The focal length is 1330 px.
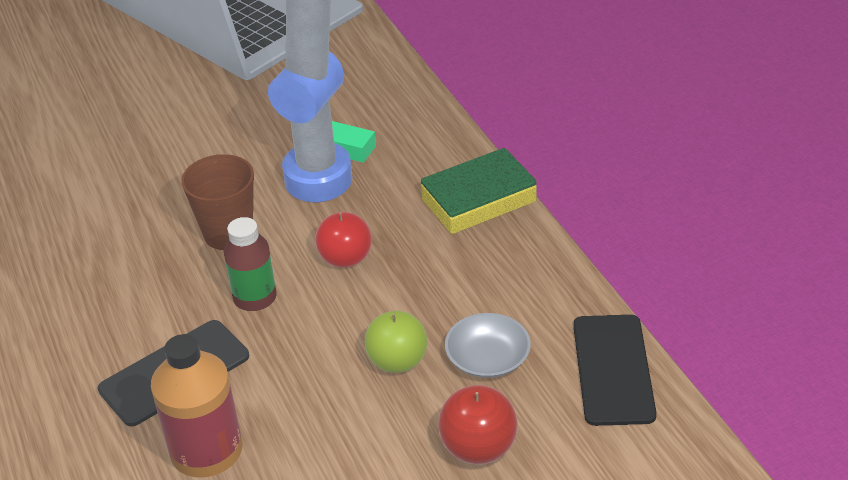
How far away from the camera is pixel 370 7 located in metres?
1.834

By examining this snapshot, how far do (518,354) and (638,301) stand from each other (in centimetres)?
98.4

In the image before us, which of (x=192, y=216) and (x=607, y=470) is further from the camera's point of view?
(x=192, y=216)

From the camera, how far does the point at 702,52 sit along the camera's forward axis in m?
2.815

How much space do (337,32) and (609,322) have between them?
644 mm

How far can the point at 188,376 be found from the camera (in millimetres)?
1177

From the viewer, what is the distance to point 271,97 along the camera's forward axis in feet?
4.767

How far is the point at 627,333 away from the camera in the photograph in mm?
1346

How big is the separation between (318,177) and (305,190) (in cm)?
2.2

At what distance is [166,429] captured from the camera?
3.980 feet

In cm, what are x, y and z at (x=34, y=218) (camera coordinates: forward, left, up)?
(153.3, 44.9, 2.5)

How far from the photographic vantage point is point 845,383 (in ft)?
6.958

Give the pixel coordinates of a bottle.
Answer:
(196, 409)

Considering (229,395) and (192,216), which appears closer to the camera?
(229,395)

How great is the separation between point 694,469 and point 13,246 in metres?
0.790

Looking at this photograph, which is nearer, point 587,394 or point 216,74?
point 587,394

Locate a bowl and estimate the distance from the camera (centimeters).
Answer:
(487, 345), 134.8 centimeters

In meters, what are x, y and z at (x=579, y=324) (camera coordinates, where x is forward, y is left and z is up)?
(1.359, -0.159, -0.086)

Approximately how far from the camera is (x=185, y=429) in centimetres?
119.8
